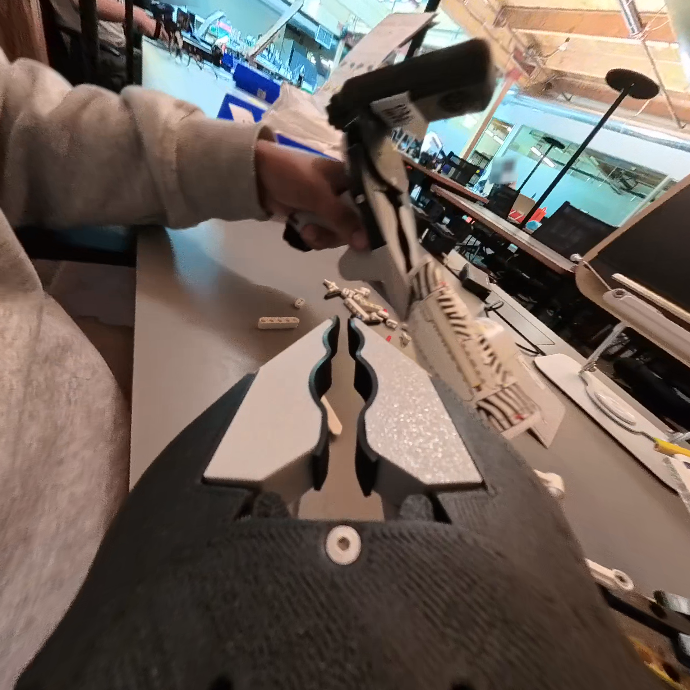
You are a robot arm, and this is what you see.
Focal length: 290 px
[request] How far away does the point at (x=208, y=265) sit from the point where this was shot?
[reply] 29.7 centimeters
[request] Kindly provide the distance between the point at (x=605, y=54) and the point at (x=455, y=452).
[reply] 727.9 centimeters
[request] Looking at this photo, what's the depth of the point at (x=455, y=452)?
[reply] 7.0 centimeters
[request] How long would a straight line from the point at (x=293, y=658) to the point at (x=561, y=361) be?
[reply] 61.1 centimeters
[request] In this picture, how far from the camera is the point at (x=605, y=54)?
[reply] 436.5 centimeters
